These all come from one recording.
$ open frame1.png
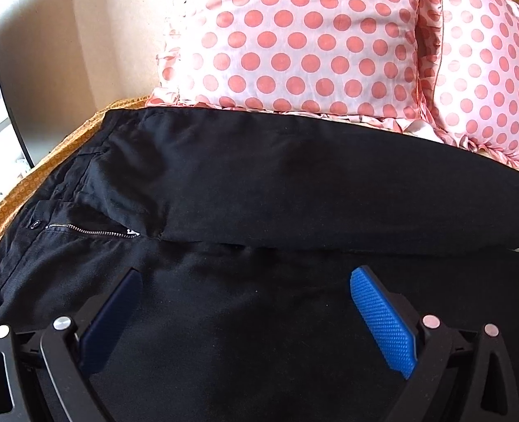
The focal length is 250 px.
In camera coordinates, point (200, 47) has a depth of 32.9 cm.
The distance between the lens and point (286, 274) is 17.5 cm.
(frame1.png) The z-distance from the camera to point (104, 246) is 18.5 cm.
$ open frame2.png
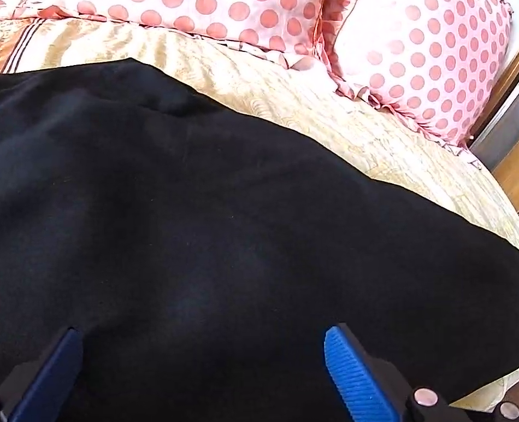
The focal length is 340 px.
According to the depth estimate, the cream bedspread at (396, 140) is 45.5 cm from the camera.
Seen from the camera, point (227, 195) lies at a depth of 19.2 cm.
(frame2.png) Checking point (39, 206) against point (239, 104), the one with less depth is point (39, 206).
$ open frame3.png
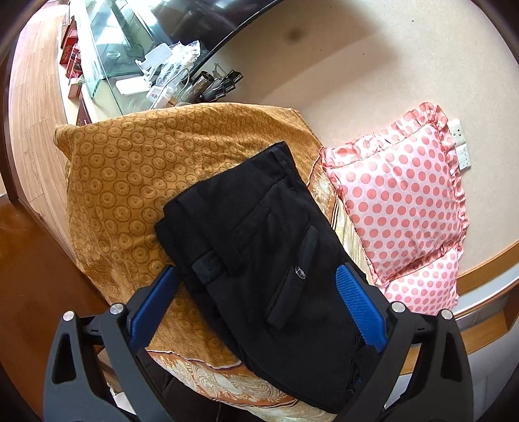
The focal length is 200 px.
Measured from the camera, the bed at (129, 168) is 11.0 cm away.
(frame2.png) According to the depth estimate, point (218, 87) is 31.9 cm from the camera.
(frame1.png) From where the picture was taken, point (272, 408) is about 10.8 cm away.
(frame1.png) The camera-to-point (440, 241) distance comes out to 18.6 cm.
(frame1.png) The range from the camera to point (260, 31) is 30.7 cm.
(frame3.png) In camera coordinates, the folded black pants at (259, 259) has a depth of 13.3 cm.
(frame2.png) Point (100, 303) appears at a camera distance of 12.2 cm.
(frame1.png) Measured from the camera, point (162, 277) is 16.8 cm away.
